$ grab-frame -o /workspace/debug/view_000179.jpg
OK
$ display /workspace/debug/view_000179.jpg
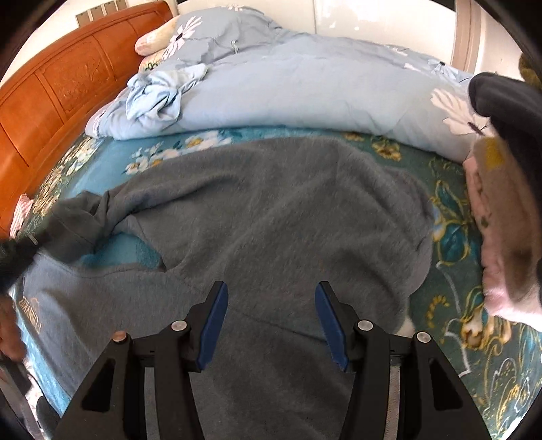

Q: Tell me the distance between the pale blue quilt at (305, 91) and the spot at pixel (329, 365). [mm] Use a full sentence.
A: The direct distance between the pale blue quilt at (305, 91) and the spot at pixel (329, 365) works out to 350 mm.
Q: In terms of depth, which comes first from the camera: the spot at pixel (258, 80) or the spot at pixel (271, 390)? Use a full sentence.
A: In this photo, of the spot at pixel (258, 80) and the spot at pixel (271, 390), the one closer to the camera is the spot at pixel (271, 390).
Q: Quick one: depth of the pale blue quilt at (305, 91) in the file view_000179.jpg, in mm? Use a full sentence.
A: The distance between the camera and the pale blue quilt at (305, 91) in the file view_000179.jpg comes out to 272 mm.
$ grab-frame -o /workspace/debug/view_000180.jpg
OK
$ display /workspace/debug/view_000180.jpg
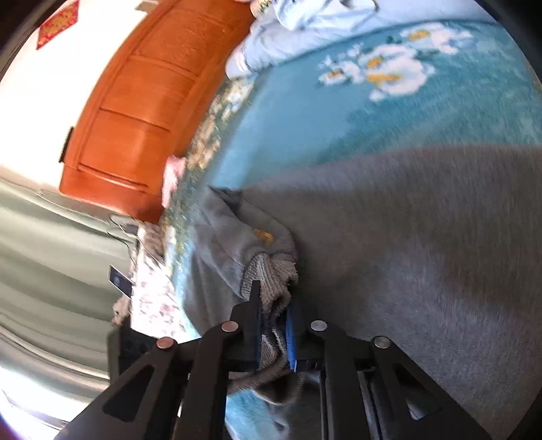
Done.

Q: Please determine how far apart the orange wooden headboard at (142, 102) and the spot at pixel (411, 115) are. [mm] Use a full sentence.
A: distance from the orange wooden headboard at (142, 102) to the spot at pixel (411, 115) is roughly 961 mm
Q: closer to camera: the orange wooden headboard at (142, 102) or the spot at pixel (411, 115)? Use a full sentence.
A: Of the orange wooden headboard at (142, 102) and the spot at pixel (411, 115), the shallower in depth is the spot at pixel (411, 115).
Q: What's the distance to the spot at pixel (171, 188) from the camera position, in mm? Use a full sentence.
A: Relative to the camera, the spot at pixel (171, 188) sits at a depth of 764 mm.
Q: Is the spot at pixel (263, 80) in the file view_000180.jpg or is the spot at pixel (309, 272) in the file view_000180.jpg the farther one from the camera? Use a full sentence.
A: Of the spot at pixel (263, 80) in the file view_000180.jpg and the spot at pixel (309, 272) in the file view_000180.jpg, the more remote from the camera is the spot at pixel (263, 80) in the file view_000180.jpg.
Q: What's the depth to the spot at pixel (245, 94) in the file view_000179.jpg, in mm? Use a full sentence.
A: The z-distance from the camera to the spot at pixel (245, 94) in the file view_000179.jpg is 294 mm.
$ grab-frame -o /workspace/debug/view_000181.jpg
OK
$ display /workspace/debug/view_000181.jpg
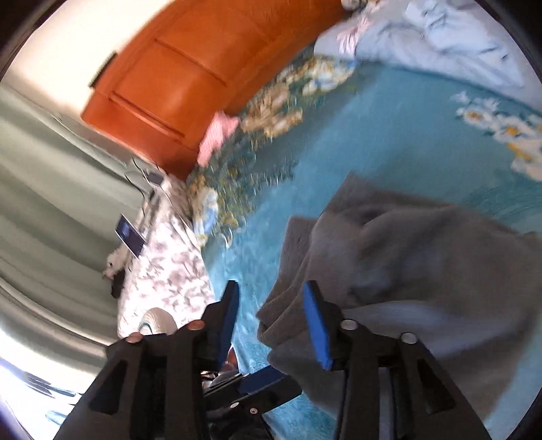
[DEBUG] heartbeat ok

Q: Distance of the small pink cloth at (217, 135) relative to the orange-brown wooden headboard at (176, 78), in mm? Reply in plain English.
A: Straight-line distance, the orange-brown wooden headboard at (176, 78) to the small pink cloth at (217, 135): 300 mm.
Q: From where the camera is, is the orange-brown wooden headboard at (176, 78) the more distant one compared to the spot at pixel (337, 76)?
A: Yes.
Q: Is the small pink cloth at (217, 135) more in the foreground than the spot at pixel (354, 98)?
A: No.
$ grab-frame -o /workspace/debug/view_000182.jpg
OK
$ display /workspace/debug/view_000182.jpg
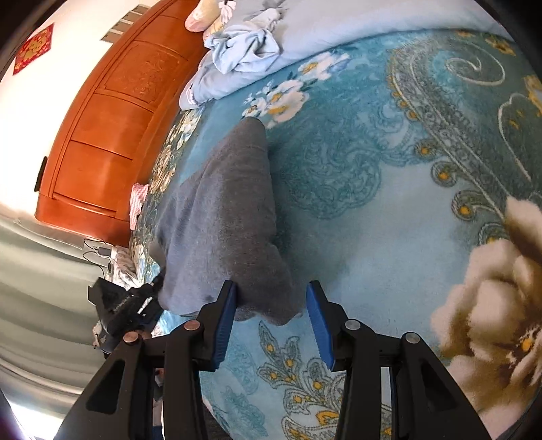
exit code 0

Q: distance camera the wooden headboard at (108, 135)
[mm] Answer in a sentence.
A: The distance between the camera and the wooden headboard at (108, 135) comes out to 677 mm.
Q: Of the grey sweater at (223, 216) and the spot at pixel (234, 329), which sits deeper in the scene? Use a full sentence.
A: Seen from the camera, of the grey sweater at (223, 216) and the spot at pixel (234, 329) the further one is the spot at pixel (234, 329).
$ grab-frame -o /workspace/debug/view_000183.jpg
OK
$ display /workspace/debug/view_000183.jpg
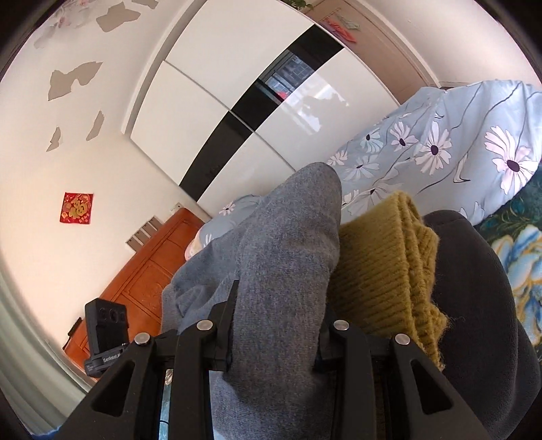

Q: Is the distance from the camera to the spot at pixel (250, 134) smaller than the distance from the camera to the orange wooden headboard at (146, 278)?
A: No.
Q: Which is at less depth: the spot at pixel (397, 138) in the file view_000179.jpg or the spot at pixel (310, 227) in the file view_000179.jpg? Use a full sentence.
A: The spot at pixel (397, 138) in the file view_000179.jpg and the spot at pixel (310, 227) in the file view_000179.jpg differ in depth, and the closer of them is the spot at pixel (310, 227) in the file view_000179.jpg.
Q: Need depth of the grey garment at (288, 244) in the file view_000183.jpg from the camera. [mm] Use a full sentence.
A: The camera is separated from the grey garment at (288, 244) in the file view_000183.jpg by 92 mm.
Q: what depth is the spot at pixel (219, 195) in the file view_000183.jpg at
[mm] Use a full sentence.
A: The camera sees the spot at pixel (219, 195) in the file view_000183.jpg at a depth of 2074 mm.
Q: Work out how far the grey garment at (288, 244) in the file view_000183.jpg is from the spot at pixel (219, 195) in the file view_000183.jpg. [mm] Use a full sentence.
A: A string stretched from the grey garment at (288, 244) in the file view_000183.jpg to the spot at pixel (219, 195) in the file view_000183.jpg would measure 2088 mm.
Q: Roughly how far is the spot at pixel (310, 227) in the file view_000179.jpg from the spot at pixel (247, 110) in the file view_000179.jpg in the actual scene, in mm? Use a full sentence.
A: The distance separating the spot at pixel (310, 227) in the file view_000179.jpg and the spot at pixel (247, 110) in the file view_000179.jpg is roughly 227 mm.
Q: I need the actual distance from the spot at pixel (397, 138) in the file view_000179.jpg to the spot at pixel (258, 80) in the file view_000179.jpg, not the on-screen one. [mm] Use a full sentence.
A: Measured in 3D, the distance from the spot at pixel (397, 138) in the file view_000179.jpg to the spot at pixel (258, 80) in the file view_000179.jpg is 275 mm.
